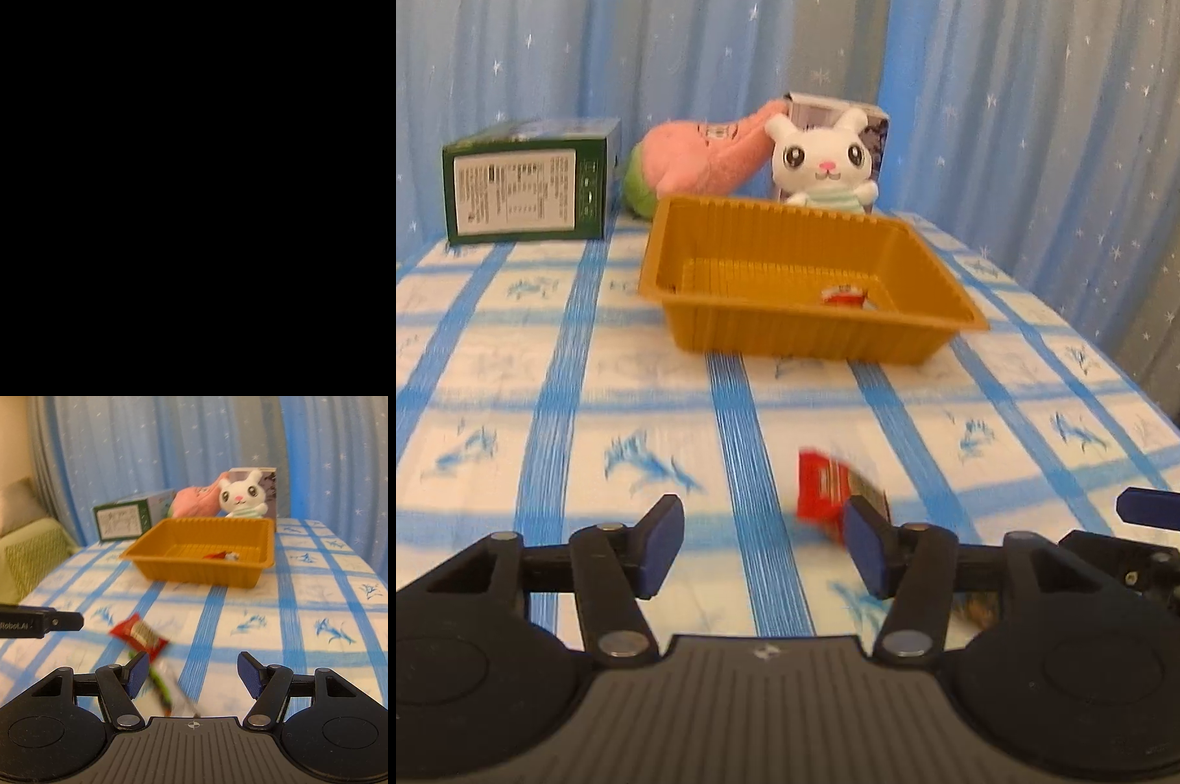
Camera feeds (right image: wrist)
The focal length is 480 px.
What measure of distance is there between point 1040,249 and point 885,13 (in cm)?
54.0

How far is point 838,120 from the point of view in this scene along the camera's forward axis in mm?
542

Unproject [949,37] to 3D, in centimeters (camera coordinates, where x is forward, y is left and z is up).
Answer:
(66.7, -29.9, 63.5)

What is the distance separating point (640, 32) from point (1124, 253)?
1113 millimetres

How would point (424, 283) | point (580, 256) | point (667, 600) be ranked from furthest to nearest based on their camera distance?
point (580, 256), point (424, 283), point (667, 600)

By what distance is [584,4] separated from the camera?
59.8 centimetres

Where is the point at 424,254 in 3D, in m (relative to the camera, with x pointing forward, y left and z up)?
(0.439, 0.430, 0.164)

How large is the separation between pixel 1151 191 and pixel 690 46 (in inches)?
39.93

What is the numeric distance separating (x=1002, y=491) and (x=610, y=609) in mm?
301

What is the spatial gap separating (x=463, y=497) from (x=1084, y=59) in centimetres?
108.1

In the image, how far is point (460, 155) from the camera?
15.95 inches

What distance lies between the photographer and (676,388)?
1.105 ft

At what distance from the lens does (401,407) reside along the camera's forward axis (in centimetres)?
26.2

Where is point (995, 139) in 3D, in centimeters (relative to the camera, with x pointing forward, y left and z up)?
(75.3, -38.9, 46.5)

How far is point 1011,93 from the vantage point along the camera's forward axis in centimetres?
69.8

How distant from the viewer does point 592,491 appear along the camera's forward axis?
252mm

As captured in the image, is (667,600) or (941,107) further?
(941,107)

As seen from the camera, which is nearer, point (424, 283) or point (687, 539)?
point (687, 539)

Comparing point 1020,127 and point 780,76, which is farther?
point 1020,127

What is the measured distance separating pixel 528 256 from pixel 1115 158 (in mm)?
1091

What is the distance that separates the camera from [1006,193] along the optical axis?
821 millimetres

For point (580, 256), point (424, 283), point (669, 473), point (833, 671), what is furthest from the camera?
point (580, 256)

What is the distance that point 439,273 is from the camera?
1.341ft
